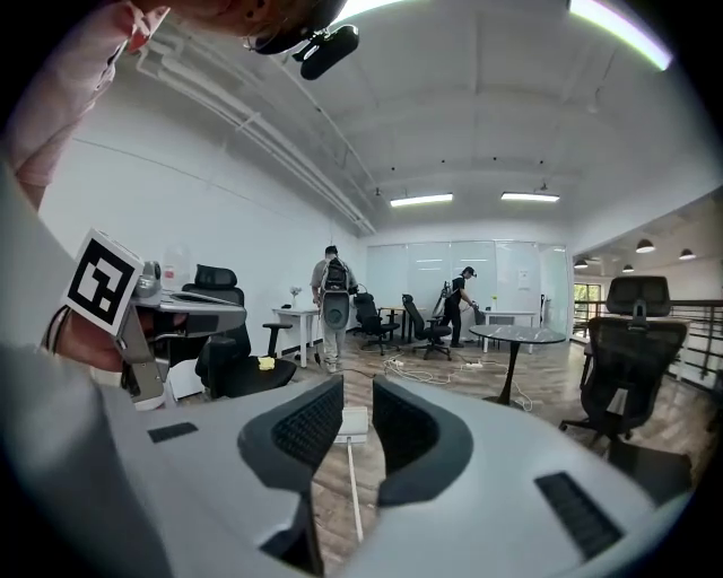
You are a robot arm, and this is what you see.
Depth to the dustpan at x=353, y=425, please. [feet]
2.9 feet

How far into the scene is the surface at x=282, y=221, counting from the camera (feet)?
7.5 feet

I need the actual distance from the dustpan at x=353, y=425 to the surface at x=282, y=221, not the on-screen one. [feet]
8.5 feet

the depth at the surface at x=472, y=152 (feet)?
7.6 feet

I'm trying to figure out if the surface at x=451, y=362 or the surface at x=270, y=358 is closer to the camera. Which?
the surface at x=270, y=358

